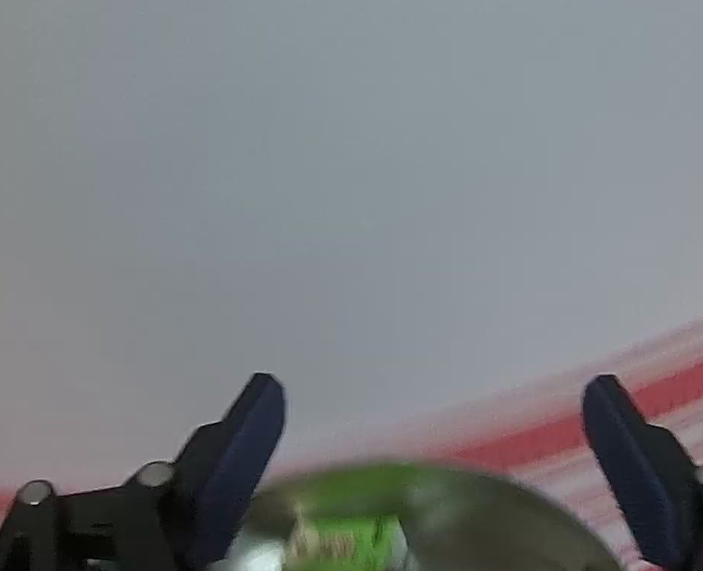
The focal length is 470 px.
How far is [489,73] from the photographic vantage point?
0.988 feet

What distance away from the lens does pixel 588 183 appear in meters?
0.325

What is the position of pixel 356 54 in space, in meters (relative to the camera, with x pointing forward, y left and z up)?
(0.294, 0.001, 0.156)

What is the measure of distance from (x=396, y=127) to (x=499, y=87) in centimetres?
8.1

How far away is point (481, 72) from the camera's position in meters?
0.300

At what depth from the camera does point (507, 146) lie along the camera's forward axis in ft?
1.035

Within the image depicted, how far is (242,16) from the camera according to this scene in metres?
0.284

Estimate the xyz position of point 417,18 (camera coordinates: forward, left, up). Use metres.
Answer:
(0.288, -0.041, 0.186)

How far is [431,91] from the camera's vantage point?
302 millimetres

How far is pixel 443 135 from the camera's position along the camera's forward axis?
1.022ft

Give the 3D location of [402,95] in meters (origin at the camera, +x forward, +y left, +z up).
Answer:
(0.303, -0.033, 0.130)

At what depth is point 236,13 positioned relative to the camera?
283 mm

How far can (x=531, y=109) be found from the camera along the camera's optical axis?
30.9cm
